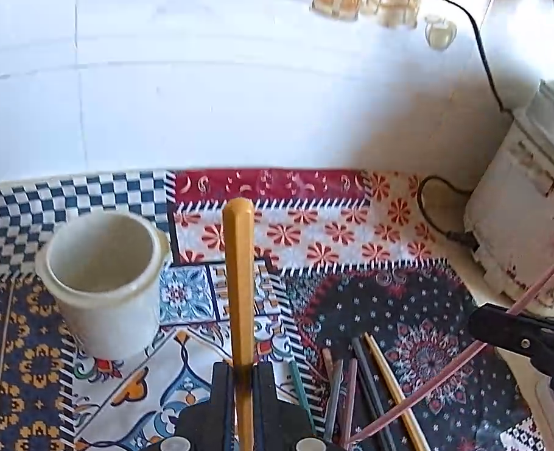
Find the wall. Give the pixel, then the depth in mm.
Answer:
[184,89], 354 mm

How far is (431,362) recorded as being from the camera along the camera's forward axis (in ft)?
1.132

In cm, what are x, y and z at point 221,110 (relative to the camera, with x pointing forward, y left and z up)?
(38.2, 5.7, 12.3)

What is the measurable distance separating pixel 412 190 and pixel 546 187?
0.202m

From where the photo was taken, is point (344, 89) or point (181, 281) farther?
point (344, 89)

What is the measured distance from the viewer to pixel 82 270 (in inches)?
10.11

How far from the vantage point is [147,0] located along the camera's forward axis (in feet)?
0.915

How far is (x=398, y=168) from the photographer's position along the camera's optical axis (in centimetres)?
51.1

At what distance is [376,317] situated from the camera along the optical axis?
373mm

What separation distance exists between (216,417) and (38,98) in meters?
0.357

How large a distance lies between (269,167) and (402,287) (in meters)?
0.209

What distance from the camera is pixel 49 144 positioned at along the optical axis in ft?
1.110

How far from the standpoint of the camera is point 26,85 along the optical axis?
0.942 feet

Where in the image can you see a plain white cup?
[106, 284]

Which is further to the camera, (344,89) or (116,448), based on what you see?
(344,89)

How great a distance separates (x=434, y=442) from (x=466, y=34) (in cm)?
45.4

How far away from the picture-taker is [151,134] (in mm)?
376

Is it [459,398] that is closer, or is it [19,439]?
[19,439]

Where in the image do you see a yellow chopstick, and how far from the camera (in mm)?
(238, 284), 95 mm

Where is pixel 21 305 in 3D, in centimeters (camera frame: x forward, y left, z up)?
(28.7, 24.1, -6.8)
